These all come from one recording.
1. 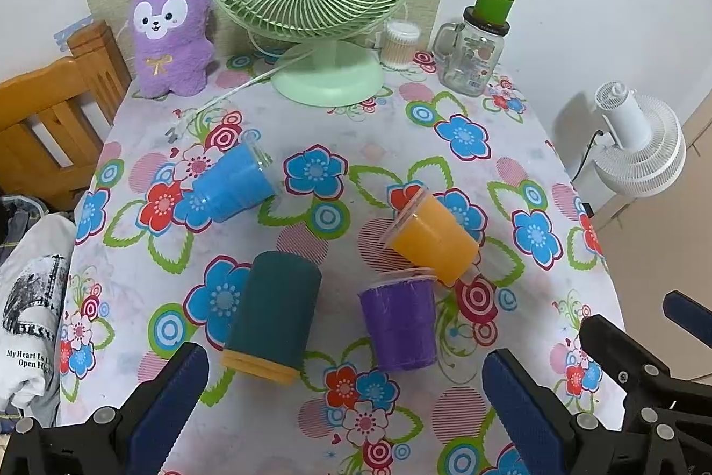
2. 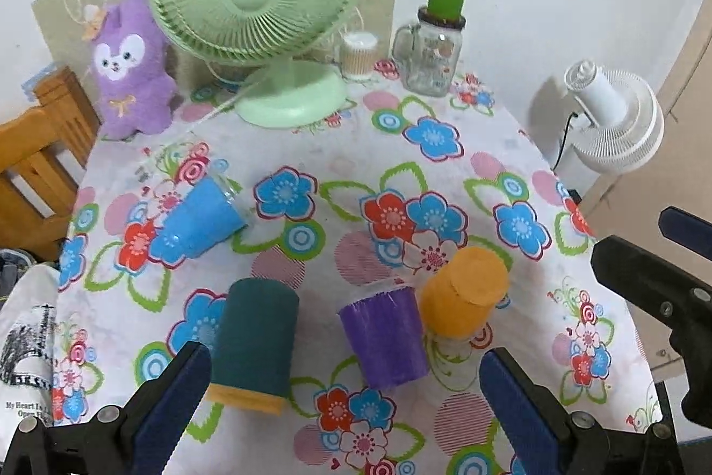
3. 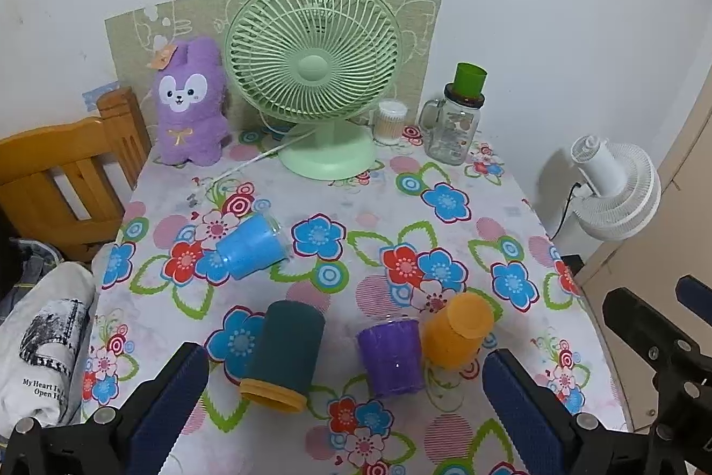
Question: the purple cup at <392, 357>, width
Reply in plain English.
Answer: Measured across, the purple cup at <392, 357> comes to 5.9 cm.

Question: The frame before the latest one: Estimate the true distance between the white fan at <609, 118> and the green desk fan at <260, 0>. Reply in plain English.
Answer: Going straight from the white fan at <609, 118> to the green desk fan at <260, 0> covers 74.4 cm.

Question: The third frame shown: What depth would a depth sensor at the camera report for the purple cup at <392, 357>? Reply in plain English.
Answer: The purple cup at <392, 357> is at a depth of 30.1 cm.

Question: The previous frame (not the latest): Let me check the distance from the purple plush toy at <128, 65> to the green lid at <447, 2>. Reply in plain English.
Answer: The purple plush toy at <128, 65> and the green lid at <447, 2> are 45.5 cm apart.

